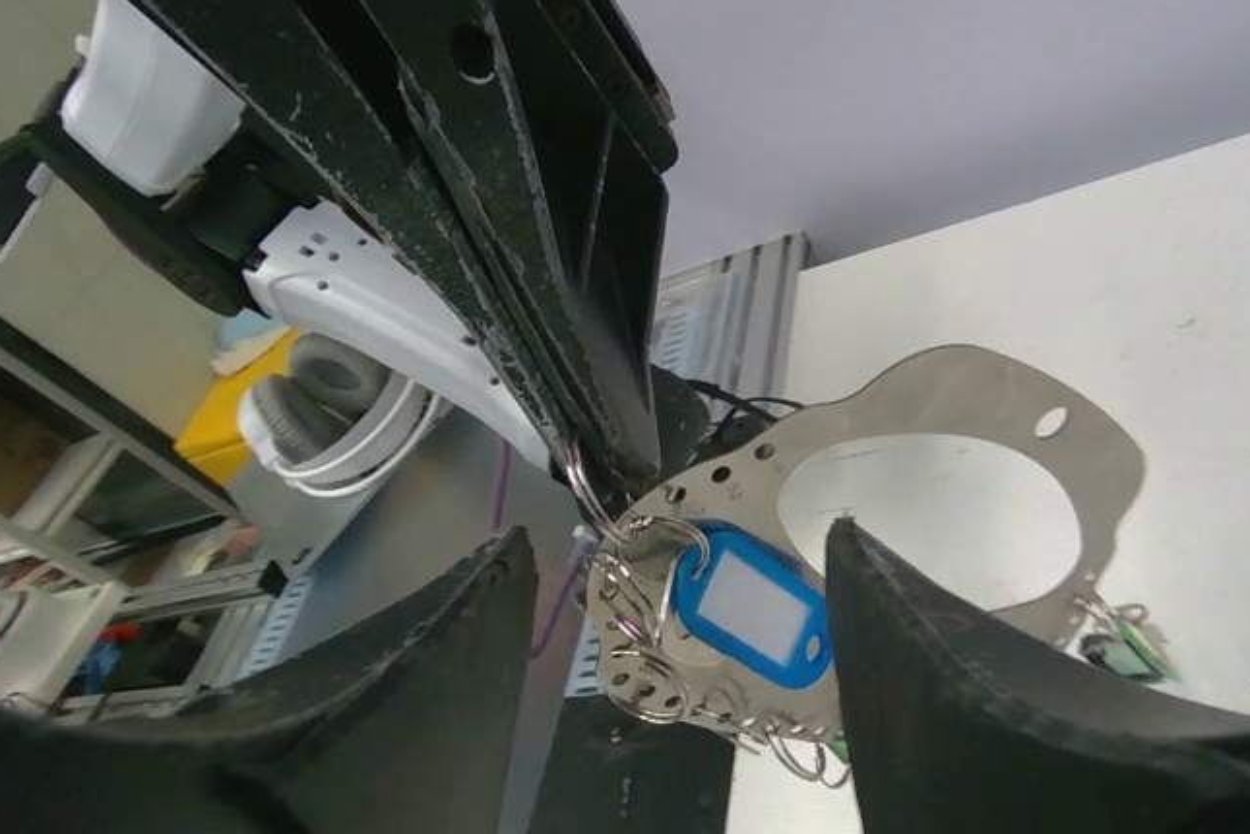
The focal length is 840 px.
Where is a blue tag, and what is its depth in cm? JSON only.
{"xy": [750, 609], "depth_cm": 17.3}
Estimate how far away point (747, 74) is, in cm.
62.4
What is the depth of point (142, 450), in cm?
240.8
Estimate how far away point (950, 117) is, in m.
0.625
